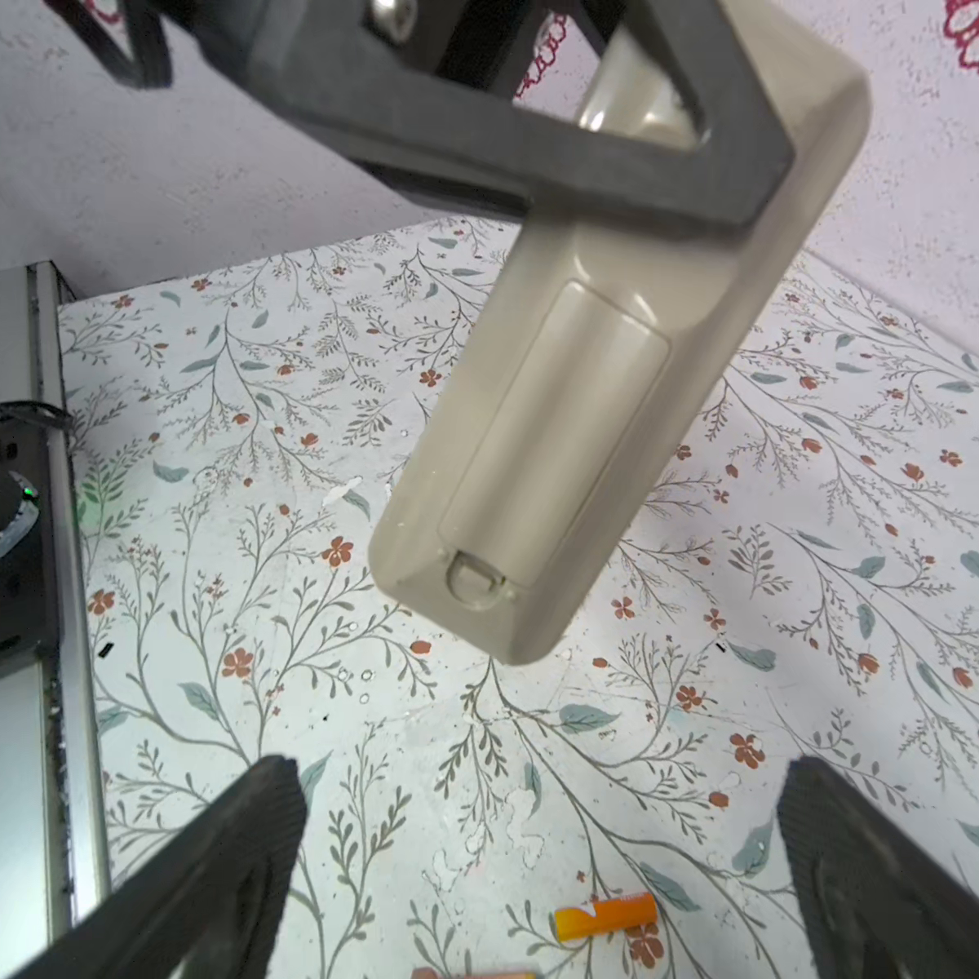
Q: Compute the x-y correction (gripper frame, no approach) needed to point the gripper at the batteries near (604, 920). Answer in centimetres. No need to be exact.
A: Right by 3 cm, then down by 17 cm
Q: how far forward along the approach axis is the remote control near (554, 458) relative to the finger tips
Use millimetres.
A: 37 mm
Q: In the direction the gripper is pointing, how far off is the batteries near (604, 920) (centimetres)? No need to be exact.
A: 6 cm
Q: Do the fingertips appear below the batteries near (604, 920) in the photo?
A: No
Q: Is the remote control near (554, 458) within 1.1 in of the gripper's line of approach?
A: No
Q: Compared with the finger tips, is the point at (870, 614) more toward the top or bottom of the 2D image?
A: Top
